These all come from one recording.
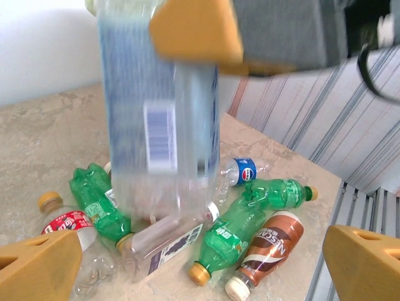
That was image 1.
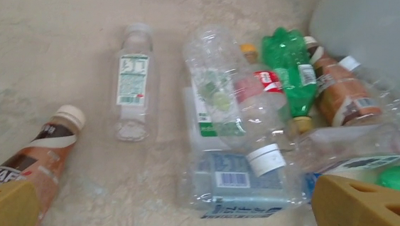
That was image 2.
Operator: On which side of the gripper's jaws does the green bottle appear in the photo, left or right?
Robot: right
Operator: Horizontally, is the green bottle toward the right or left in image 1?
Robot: left
